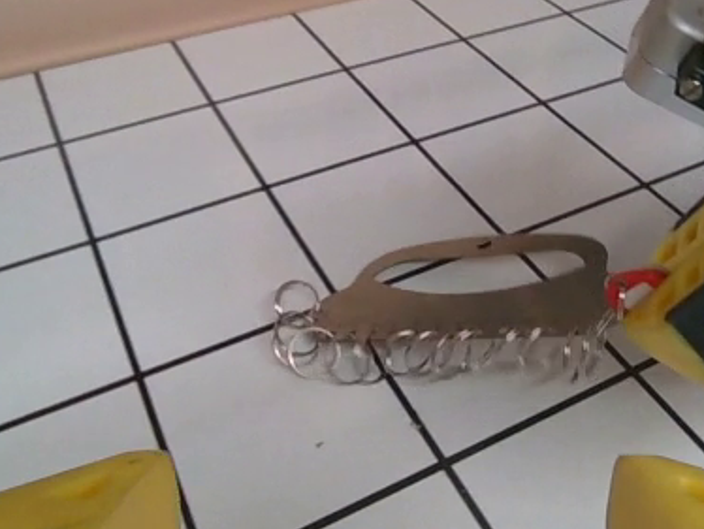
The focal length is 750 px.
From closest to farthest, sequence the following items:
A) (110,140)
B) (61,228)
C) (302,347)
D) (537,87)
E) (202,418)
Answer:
1. (202,418)
2. (302,347)
3. (61,228)
4. (110,140)
5. (537,87)

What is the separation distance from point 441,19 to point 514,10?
63 mm

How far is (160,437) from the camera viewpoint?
0.319 m

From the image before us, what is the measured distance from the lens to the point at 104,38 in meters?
0.575

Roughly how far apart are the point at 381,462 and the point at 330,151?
0.214m

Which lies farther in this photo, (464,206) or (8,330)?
(464,206)

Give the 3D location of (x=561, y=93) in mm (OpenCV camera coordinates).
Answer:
(145, -118, 503)

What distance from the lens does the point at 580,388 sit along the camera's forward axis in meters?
0.331

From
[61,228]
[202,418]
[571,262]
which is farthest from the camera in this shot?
[61,228]

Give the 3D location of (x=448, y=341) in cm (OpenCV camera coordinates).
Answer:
(4.5, 3.5, 34.3)

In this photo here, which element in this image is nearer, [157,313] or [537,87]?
[157,313]

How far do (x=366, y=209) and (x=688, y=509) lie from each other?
1.152 feet

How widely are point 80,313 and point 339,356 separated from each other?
0.130 m

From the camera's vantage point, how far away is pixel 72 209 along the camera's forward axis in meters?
0.425

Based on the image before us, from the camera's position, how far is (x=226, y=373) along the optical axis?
0.342 metres

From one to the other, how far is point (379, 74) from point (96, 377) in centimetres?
29.3

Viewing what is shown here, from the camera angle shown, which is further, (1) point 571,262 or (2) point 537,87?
(2) point 537,87

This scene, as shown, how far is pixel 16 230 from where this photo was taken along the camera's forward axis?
413mm

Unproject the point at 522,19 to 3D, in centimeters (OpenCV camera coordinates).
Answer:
(13.7, -19.7, 58.2)

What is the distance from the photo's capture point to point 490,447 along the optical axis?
312mm

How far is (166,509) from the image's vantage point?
0.300ft

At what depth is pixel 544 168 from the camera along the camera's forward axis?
44.4 centimetres

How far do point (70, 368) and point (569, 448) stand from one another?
223mm
